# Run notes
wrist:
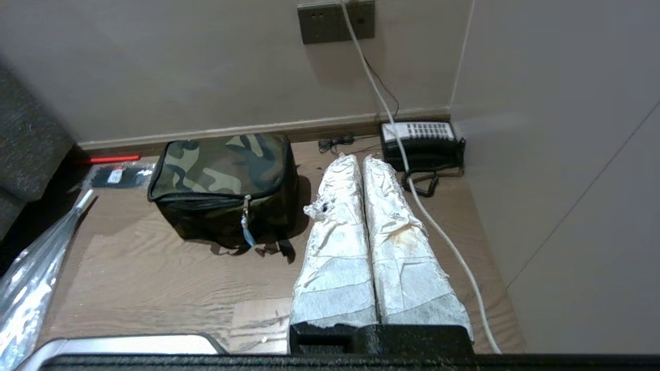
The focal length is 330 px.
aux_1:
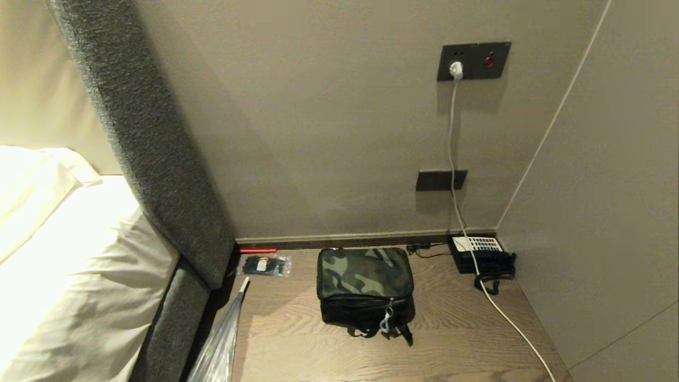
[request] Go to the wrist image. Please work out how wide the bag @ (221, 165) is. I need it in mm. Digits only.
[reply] 335
